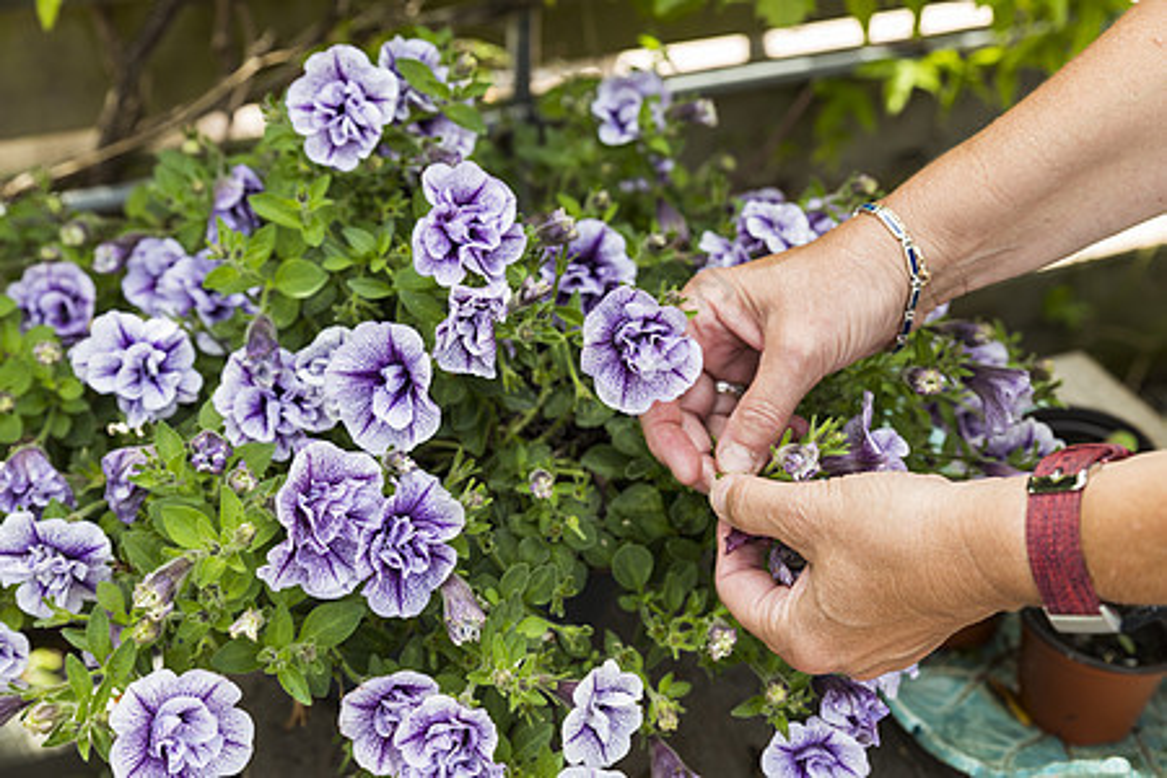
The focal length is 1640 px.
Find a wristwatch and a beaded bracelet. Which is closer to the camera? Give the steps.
Wristwatch: at (1067, 540), depth ≈ 51.1 cm
Beaded bracelet: at (911, 258), depth ≈ 63.3 cm
Comparison: 51.1 < 63.3
Closer to the camera: wristwatch
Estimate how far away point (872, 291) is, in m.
0.627
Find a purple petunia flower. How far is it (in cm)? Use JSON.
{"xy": [325, 522], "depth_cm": 53.3}
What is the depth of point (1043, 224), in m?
0.644
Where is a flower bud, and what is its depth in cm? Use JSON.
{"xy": [460, 610], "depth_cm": 55.7}
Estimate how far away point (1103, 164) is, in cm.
62.6
